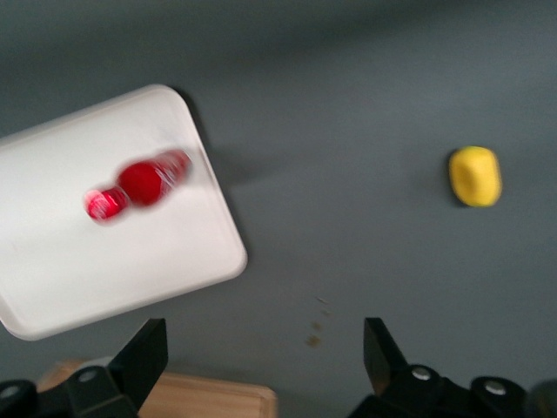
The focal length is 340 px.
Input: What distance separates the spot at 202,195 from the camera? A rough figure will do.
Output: 44 cm.
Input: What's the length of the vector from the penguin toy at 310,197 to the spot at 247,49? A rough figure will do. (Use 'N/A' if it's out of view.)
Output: N/A
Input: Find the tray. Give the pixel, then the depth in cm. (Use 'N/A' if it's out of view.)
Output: 78,260, 47 cm
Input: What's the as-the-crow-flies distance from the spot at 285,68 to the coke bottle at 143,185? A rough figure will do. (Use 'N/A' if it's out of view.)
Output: 22 cm.
